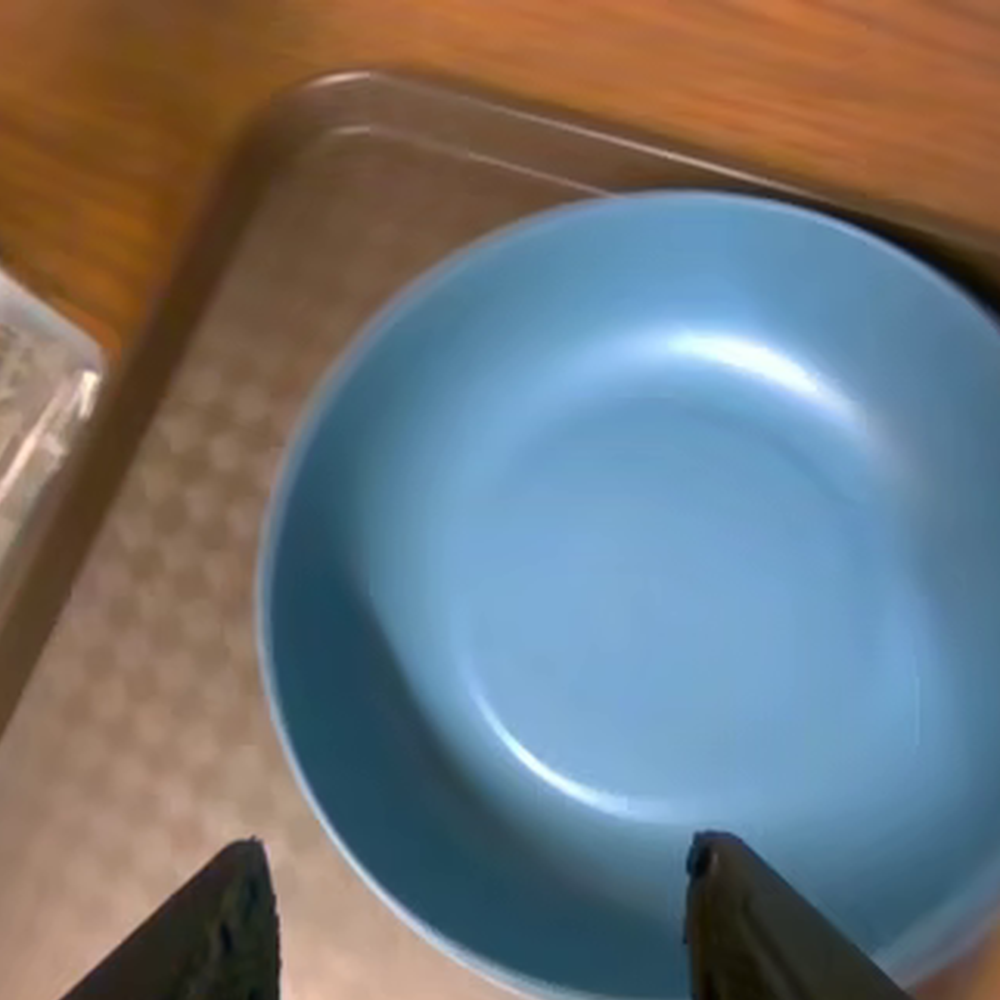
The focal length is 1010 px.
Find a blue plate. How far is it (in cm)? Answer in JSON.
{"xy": [694, 572], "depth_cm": 28.6}
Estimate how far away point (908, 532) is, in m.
0.267
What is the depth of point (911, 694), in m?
0.260
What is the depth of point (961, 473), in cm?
25.3
